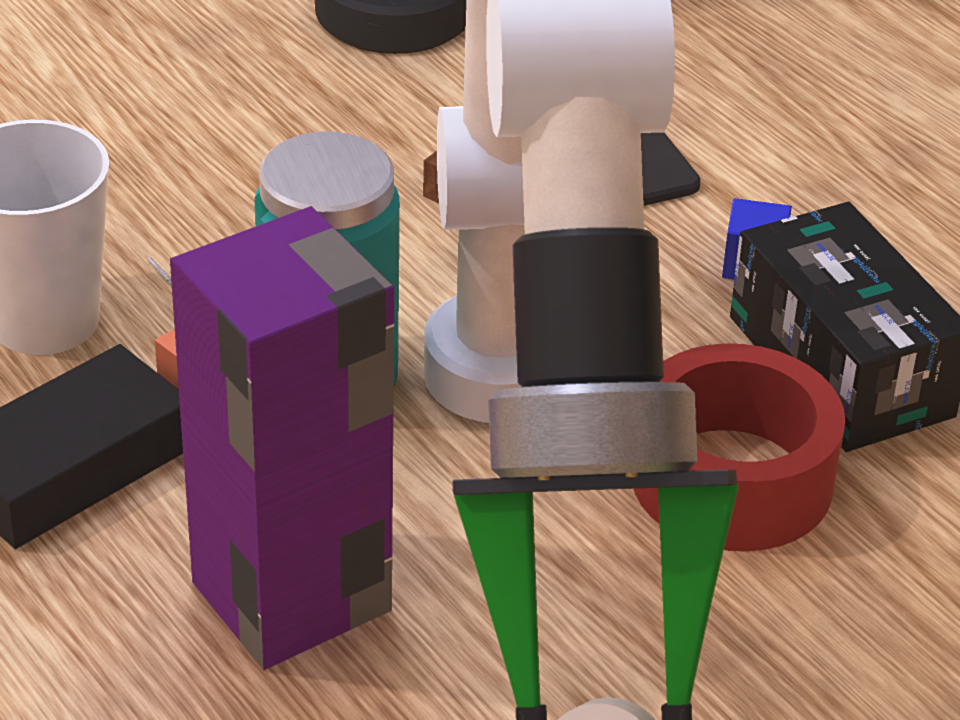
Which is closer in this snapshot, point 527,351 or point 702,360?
point 527,351

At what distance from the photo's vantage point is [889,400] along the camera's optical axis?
1235mm

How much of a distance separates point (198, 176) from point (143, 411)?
24.9cm

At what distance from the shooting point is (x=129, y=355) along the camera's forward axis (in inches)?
48.79

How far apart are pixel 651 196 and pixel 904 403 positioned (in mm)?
233

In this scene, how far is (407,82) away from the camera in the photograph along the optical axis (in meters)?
1.498

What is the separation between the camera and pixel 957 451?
1.251m

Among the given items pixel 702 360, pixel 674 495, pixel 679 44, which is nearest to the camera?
pixel 674 495

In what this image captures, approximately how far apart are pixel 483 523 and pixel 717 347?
337mm

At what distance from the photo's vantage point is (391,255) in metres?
1.205

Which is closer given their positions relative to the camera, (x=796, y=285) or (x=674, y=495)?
(x=674, y=495)

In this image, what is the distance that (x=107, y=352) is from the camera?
1241 mm

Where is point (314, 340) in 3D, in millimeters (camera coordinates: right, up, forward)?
(-70, 8, 1011)

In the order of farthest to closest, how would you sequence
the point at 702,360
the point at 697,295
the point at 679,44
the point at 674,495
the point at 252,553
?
the point at 679,44, the point at 697,295, the point at 702,360, the point at 252,553, the point at 674,495

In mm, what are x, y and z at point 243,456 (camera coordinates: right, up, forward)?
(-103, -42, 1041)

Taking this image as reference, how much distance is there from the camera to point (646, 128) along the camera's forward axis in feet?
3.049

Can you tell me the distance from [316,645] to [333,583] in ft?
0.124

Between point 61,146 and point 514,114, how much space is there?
437mm

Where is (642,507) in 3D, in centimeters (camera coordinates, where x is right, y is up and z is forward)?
(8.2, -7.5, 121.1)

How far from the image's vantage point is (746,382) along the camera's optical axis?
1235 mm

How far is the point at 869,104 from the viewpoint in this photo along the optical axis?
1495mm

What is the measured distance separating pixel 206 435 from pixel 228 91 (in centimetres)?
46.1
